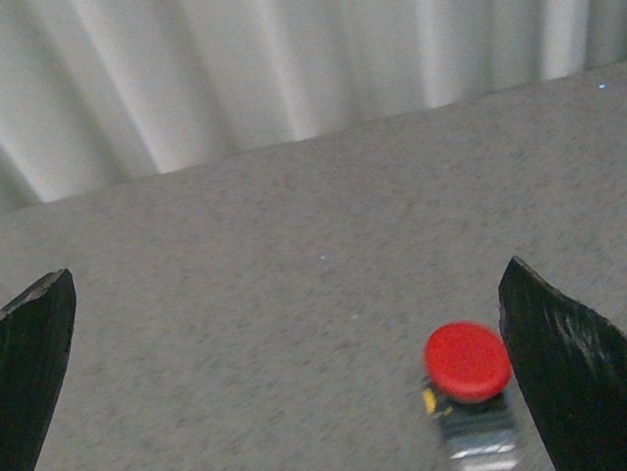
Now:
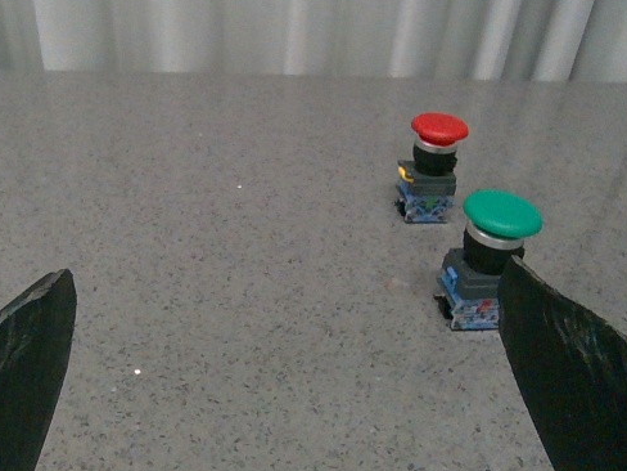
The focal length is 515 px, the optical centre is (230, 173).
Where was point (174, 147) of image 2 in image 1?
[165, 334]
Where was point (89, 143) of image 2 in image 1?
[78, 345]
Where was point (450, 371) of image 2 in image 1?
out of view
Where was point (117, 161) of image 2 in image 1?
[105, 376]
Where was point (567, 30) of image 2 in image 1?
out of view
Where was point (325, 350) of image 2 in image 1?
out of view
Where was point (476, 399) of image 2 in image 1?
out of view
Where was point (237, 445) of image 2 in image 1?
out of view
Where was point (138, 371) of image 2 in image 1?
out of view
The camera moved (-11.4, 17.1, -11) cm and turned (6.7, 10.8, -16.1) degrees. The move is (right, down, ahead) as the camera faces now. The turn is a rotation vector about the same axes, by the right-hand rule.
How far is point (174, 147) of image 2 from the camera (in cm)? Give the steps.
Same point in image 1: (165, 334)
Lens distortion: small
With the camera's turn undone = (165, 334) rotated by (-6.7, -10.8, 16.1) degrees = (2, 371)
Shift in y = 371 − 147 = 224 px
Pixels from centre = 371 − 173 = 198 px
Depth = (focal length × move down − pixels from centre × move ahead) / shift = (515 × 17.1 − 198 × (-11)) / 224 = (8806.5 − (-2178)) / 224 = 10984.5 / 224 = 49.0 cm
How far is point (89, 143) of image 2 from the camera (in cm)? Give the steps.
Same point in image 1: (78, 345)
Lens distortion: small
With the camera's turn undone = (78, 345) rotated by (-6.7, -10.8, 16.1) degrees = (-102, 362)
Shift in y = 362 − 143 = 219 px
Pixels from centre = 362 − 173 = 189 px
Depth = (focal length × move down − pixels from centre × move ahead) / shift = (515 × 17.1 − 189 × (-11)) / 219 = (8806.5 − (-2079)) / 219 = 10885.5 / 219 = 49.7 cm
